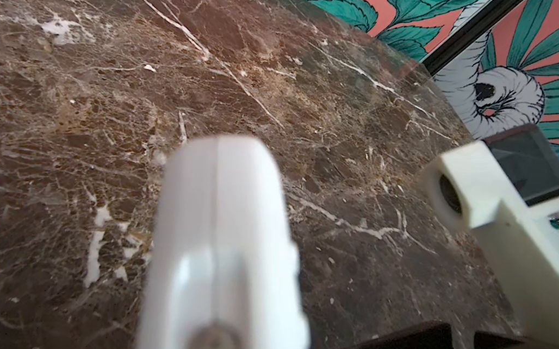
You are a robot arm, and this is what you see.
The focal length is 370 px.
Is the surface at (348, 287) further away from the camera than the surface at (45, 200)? Yes.
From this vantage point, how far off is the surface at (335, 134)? Approximately 389 mm.
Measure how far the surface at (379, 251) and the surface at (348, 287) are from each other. Approximately 61 mm.
